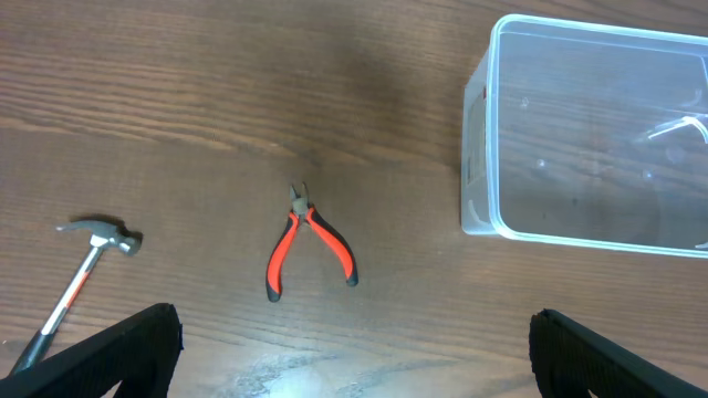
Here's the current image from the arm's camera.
Operator: Moving the hammer seen at column 108, row 236 horizontally to reach the container seen at column 586, row 126: right or left?
1. right
2. left
Robot: 1
Operator: In screen terms, is the hammer seen at column 108, row 236 up or down from the container seen at column 586, row 126?
1. up
2. down
Robot: 2
Operator: Is advancing the gripper 700 millimetres too little to take its fingertips up to the container seen at column 586, row 126?
1. Yes
2. No
Robot: 2
